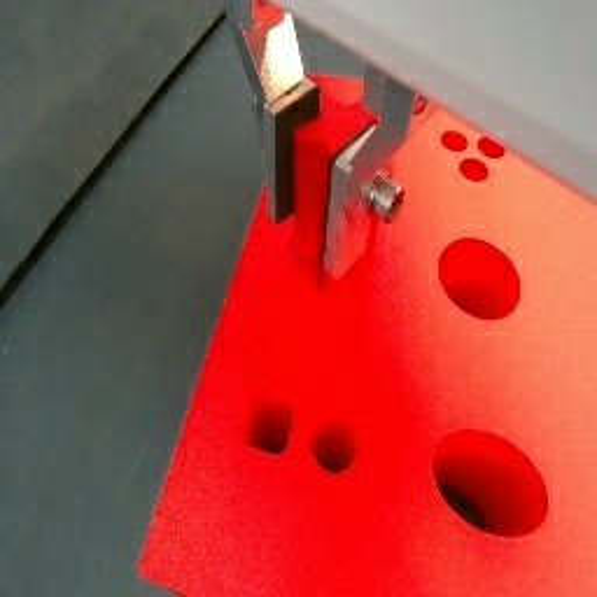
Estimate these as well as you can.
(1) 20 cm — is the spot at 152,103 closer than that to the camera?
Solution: No.
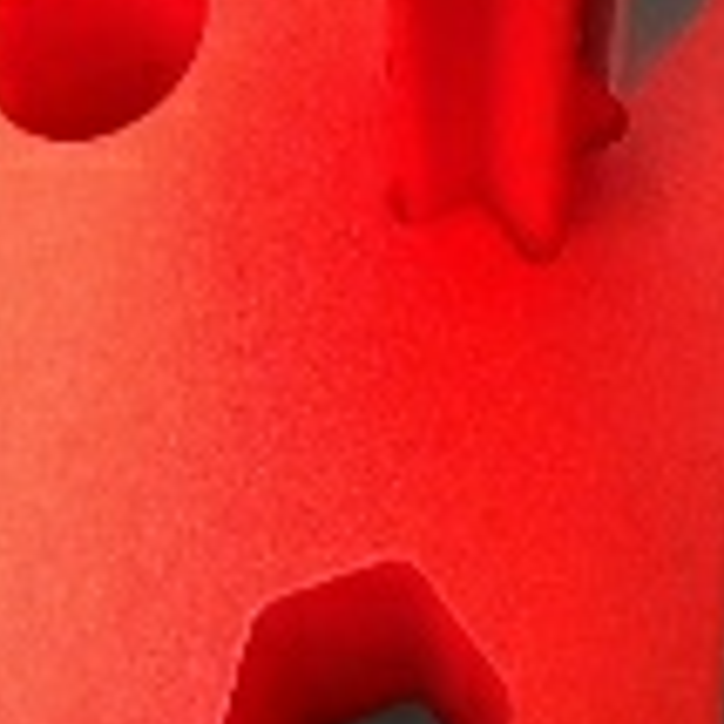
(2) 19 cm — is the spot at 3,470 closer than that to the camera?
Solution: Yes.
